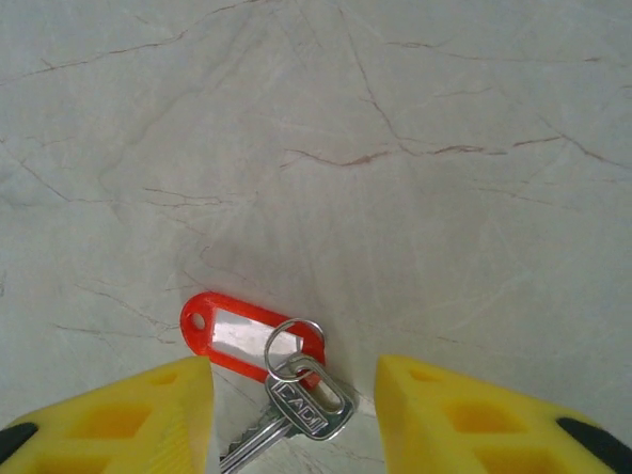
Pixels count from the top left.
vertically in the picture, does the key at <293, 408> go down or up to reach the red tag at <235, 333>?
up
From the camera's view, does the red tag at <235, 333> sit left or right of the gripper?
left
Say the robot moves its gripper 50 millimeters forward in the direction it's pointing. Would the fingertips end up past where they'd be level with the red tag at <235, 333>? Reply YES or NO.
YES
